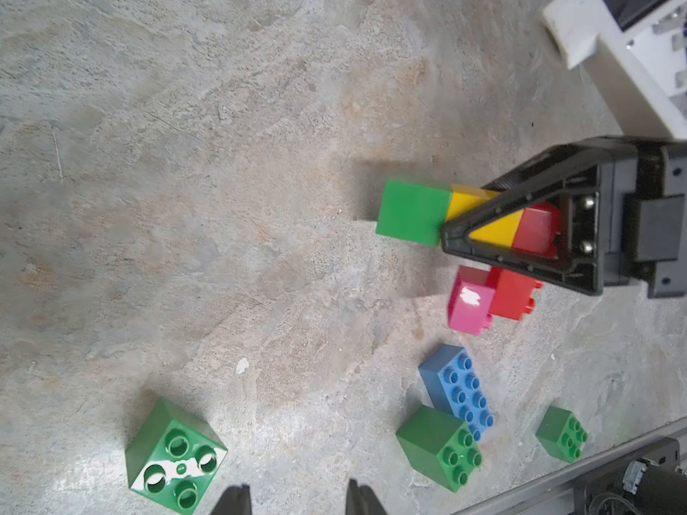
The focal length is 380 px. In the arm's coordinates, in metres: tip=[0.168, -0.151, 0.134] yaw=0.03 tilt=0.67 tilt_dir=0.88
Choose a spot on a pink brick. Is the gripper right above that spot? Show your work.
Pink brick: at (470, 302)
Going straight down, the gripper lands at: (192, 389)
Gap right in the picture ≈ 0.153 m
Gap up in the picture ≈ 0.041 m
Picture right, in the arm's axes = (cos(yaw), sin(yaw)) = (cos(0.03), sin(0.03)) = (1.000, 0.030)
Picture up, in the arm's axes = (-sin(yaw), cos(yaw)) = (-0.030, 1.000)
Move = gap right × picture right + gap up × picture up = 0.153 × (1.000, 0.030) + 0.041 × (-0.030, 1.000) = (0.152, 0.046) m
Goal = tip + move = (0.168, -0.151) + (0.152, 0.046) = (0.320, -0.105) m
Length of the move = √(0.152² + 0.046²) = 0.159 m
Lined up (within 0.02 m)? 0.159 ≥ 0.02, so no
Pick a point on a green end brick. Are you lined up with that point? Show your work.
Green end brick: at (414, 212)
Going straight down, the gripper lands at: (192, 389)
Gap right in the picture ≈ 0.121 m
Gap up in the picture ≈ 0.091 m
Picture right, in the arm's axes = (cos(yaw), sin(yaw)) = (cos(0.03), sin(0.03)) = (1.000, 0.030)
Picture up, in the arm's axes = (-sin(yaw), cos(yaw)) = (-0.030, 1.000)
Move = gap right × picture right + gap up × picture up = 0.121 × (1.000, 0.030) + 0.091 × (-0.030, 1.000) = (0.118, 0.095) m
Goal = tip + move = (0.168, -0.151) + (0.118, 0.095) = (0.286, -0.056) m
Length of the move = √(0.118² + 0.095²) = 0.151 m
Lined up (within 0.02 m)? 0.151 ≥ 0.02, so no
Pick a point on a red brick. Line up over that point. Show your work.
Red brick: at (515, 290)
Going straight down, the gripper lands at: (192, 389)
Gap right in the picture ≈ 0.171 m
Gap up in the picture ≈ 0.048 m
Picture right, in the arm's axes = (cos(yaw), sin(yaw)) = (cos(0.03), sin(0.03)) = (1.000, 0.030)
Picture up, in the arm's axes = (-sin(yaw), cos(yaw)) = (-0.030, 1.000)
Move = gap right × picture right + gap up × picture up = 0.171 × (1.000, 0.030) + 0.048 × (-0.030, 1.000) = (0.170, 0.053) m
Goal = tip + move = (0.168, -0.151) + (0.170, 0.053) = (0.338, -0.098) m
Length of the move = √(0.170² + 0.053²) = 0.178 m
Lined up to begin with (within 0.02 m)? 0.178 ≥ 0.02, so no
